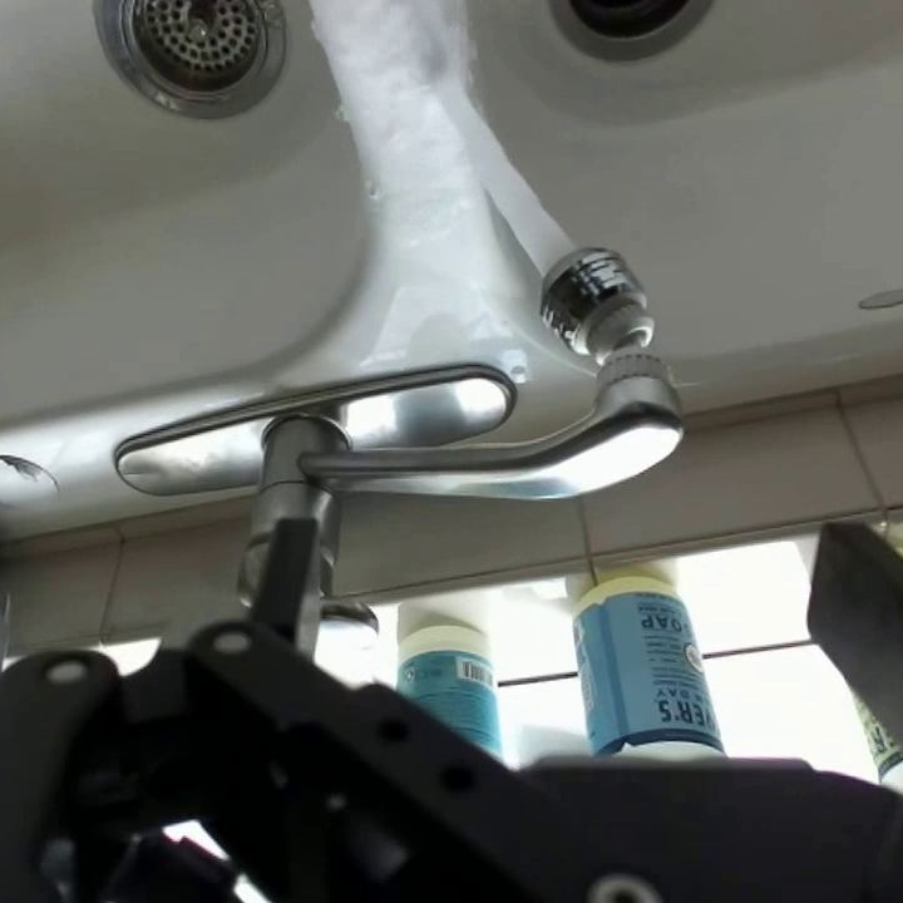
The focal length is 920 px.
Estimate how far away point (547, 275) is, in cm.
33.1
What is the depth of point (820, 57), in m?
0.641
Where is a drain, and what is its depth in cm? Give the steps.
Location: (193, 48)
Endpoints: (109, 58), (282, 58)
Size in pixels = 282 − 109 = 173 px
Physical size ≈ 11.3 cm
Depth = focal length × physical size / size in pixels = 920 × 11.3 / 173 = 60.1 cm
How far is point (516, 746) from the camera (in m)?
0.669
